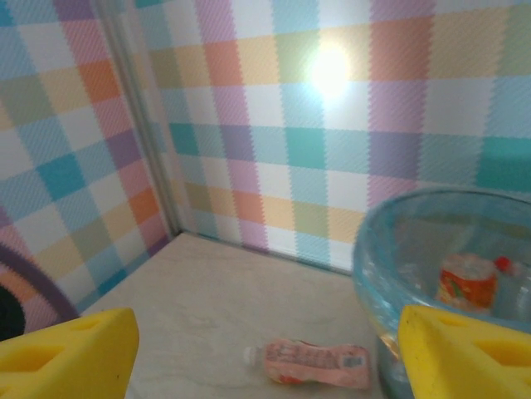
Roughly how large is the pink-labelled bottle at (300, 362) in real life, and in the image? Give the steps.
True size ≈ 20.6 cm
Opposite edges: (243, 358), (369, 367)
Size in pixels = √((369 - 243)² + (367 - 358)²) = 126 px
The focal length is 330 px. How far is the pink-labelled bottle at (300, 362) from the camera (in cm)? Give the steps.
Distance = focal length · true size / size in pixels = 330 · 20.6 / 126 = 54.0 cm
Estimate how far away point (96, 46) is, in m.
0.761
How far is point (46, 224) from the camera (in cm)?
72.8
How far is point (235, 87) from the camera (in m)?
0.697
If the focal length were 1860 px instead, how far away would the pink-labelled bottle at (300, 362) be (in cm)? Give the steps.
Distance = focal length · true size / size in pixels = 1860 · 20.6 / 126 = 304.1 cm
